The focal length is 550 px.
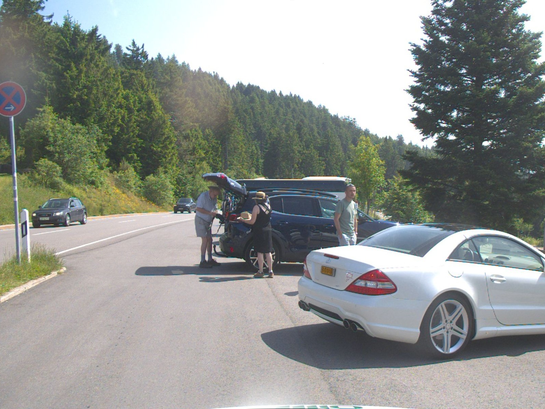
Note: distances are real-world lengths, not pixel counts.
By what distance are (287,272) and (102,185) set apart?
49.8 meters

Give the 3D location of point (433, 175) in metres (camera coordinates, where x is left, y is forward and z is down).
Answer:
(-5.90, 20.00, -1.02)

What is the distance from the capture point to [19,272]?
31.1 ft

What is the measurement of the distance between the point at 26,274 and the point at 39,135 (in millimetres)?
43954

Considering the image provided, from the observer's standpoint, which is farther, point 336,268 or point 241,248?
point 241,248

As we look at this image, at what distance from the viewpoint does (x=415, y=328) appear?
530cm

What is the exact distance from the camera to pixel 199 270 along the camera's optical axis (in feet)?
37.3

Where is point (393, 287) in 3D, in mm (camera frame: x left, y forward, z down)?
(-1175, 5299, 764)

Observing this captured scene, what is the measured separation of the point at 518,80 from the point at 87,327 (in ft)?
64.9

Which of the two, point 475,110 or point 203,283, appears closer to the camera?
point 203,283

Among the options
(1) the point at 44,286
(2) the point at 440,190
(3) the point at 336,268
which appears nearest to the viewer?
(3) the point at 336,268

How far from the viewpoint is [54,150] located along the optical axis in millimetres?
48106

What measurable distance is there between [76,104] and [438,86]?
47988 millimetres

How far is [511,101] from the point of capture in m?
18.0

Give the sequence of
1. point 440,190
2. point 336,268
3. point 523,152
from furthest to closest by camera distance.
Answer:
point 440,190, point 523,152, point 336,268

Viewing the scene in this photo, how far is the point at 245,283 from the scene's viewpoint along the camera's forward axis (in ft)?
32.1

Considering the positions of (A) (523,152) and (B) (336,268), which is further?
(A) (523,152)

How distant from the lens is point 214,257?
1236 centimetres

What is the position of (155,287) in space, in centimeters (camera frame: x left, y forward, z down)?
(199, 946, 135)

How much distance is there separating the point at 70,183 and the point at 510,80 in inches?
1642

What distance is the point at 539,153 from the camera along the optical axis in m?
18.1

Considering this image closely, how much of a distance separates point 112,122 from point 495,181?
5977cm

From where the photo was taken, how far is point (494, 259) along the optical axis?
7129 mm
